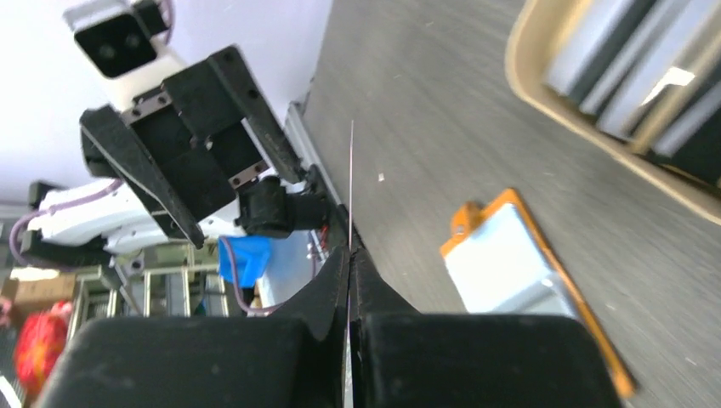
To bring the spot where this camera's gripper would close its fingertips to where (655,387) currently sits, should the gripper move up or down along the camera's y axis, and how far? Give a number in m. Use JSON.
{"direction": "down", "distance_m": 0.087}

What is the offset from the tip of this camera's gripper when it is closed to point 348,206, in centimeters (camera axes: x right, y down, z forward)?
(-0.9, -2.1, 42.7)

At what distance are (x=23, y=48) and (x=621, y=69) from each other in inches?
30.96

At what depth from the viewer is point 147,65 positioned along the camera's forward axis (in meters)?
0.271

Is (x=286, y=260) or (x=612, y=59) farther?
(x=286, y=260)

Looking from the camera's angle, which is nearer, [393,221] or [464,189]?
[464,189]

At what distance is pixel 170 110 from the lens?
0.900 feet

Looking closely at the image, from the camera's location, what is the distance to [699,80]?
0.170 meters

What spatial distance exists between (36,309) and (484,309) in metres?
4.959

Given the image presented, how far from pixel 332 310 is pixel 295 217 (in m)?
0.522

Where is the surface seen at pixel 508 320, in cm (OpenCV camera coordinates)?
(1.4, 1.0, 3.3)

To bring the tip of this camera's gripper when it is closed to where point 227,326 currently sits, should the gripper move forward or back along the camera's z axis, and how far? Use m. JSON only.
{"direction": "back", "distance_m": 0.116}

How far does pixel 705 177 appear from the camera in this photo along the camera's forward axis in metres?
0.171

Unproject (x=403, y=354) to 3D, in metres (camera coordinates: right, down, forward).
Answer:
(0.004, 0.013, 0.031)

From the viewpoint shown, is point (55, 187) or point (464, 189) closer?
point (464, 189)

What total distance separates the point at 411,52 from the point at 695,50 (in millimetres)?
291

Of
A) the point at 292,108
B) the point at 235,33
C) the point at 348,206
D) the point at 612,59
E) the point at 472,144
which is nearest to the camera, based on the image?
the point at 612,59

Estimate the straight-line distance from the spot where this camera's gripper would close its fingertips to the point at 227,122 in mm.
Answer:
180

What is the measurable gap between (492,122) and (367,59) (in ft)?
0.852

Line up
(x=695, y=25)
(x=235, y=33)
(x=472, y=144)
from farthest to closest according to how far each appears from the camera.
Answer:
(x=235, y=33), (x=472, y=144), (x=695, y=25)

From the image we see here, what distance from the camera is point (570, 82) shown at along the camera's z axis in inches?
9.09

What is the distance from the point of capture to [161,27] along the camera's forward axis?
261 millimetres

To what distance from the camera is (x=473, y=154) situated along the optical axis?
1.113 feet

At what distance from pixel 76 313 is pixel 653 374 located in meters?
4.943

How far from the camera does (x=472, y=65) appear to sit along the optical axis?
0.339m

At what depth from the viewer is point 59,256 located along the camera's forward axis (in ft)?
1.567

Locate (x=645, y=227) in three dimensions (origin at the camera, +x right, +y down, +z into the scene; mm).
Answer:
(172, 11, 217)
